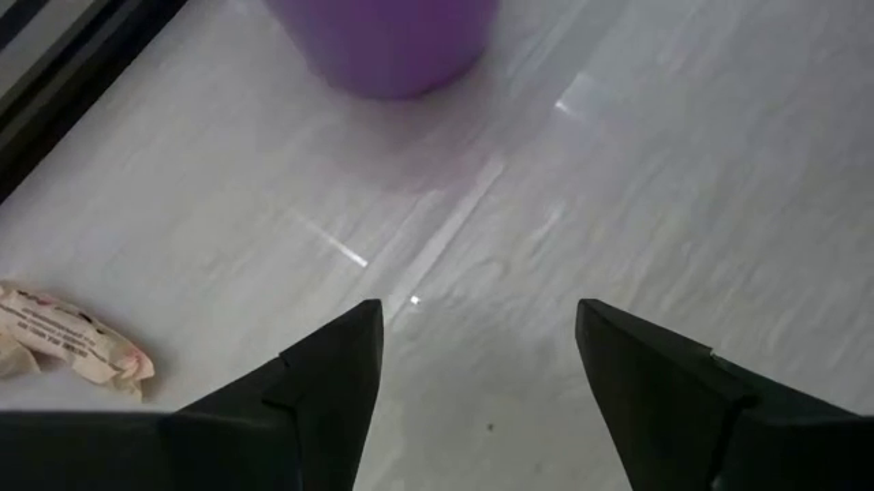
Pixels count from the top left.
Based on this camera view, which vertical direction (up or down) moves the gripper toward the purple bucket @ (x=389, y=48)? up
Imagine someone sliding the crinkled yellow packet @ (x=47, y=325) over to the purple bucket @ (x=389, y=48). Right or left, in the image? right
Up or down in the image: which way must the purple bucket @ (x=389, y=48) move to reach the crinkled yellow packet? down
